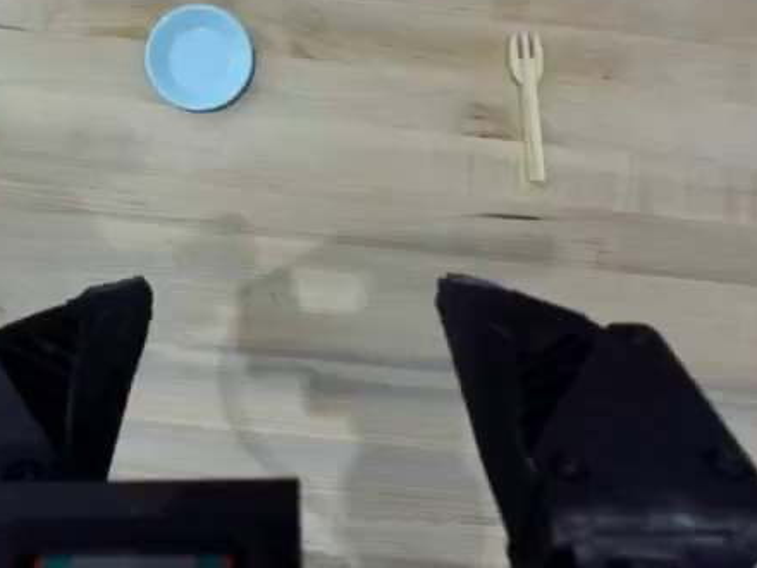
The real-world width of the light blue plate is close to 8.0 centimeters.
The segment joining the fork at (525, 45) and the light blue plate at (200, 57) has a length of 24.7 centimeters.
